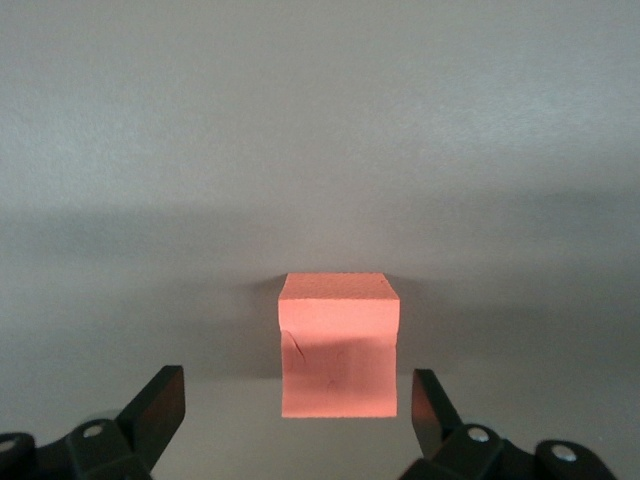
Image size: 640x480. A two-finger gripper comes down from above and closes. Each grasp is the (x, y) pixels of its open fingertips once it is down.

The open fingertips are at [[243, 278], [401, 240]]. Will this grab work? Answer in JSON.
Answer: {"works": false, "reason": "slips"}

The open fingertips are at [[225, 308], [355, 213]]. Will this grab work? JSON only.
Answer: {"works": false, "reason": "slips"}

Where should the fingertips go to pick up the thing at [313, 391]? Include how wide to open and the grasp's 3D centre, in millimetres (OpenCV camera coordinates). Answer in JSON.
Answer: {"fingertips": [[268, 335], [406, 335]], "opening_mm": 78, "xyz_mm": [8, 51, 217]}

